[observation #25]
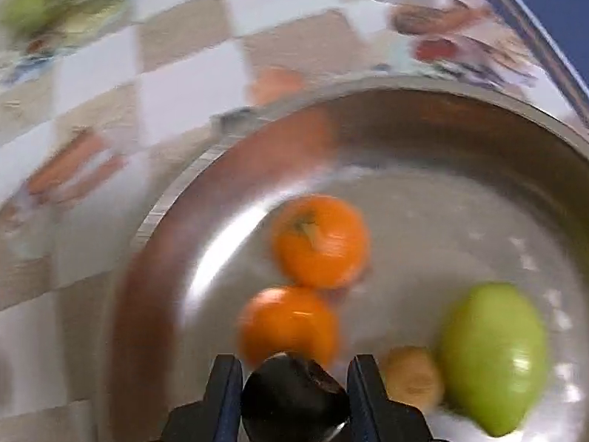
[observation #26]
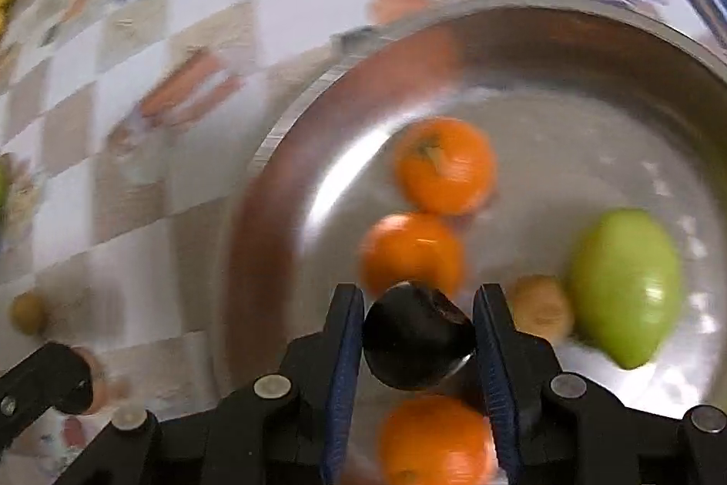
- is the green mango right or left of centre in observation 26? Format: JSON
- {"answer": "right"}
